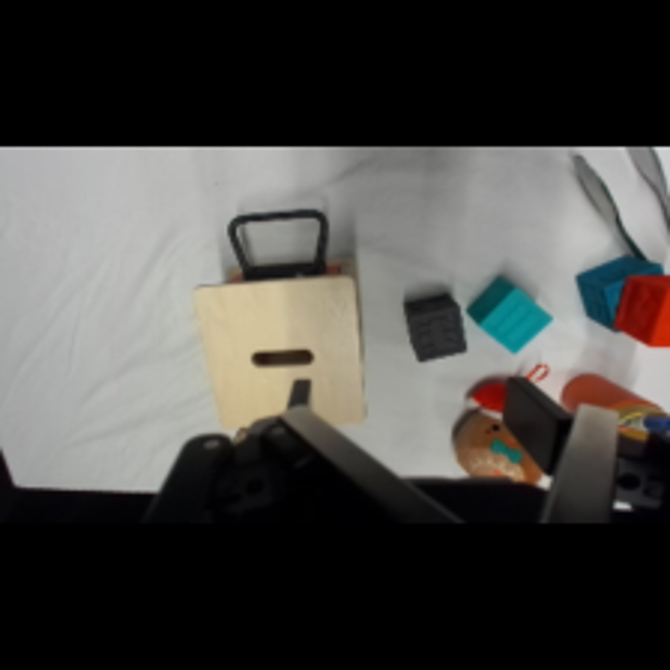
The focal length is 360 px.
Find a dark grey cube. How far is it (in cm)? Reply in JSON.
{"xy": [435, 324], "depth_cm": 40.1}
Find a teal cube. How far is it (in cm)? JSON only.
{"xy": [509, 312], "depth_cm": 39.3}
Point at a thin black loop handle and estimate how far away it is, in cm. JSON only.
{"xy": [276, 243], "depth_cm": 42.6}
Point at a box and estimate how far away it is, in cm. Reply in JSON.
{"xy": [282, 351], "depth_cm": 38.8}
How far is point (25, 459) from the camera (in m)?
0.557
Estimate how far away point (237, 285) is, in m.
0.335
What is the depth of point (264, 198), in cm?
40.9
